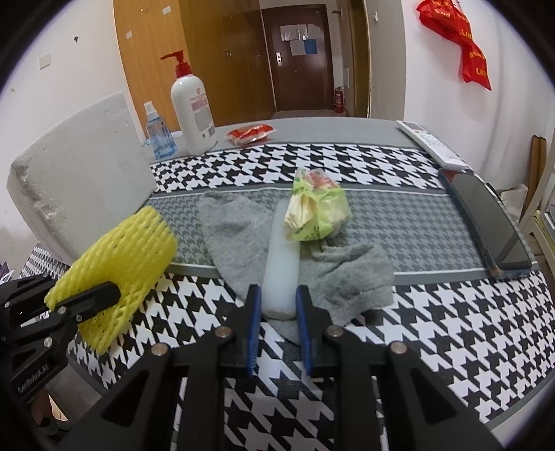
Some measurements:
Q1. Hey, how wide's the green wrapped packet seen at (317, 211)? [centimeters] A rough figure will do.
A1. 4 cm or so.

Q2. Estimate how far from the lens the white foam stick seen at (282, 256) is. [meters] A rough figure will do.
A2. I'd estimate 0.14 m.

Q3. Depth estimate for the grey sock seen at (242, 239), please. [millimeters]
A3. Roughly 166 mm.

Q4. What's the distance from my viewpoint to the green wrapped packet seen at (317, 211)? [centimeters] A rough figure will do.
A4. The green wrapped packet seen at (317, 211) sits about 14 cm away.

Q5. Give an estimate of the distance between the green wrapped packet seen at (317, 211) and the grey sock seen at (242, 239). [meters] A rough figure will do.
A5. Just about 0.06 m.

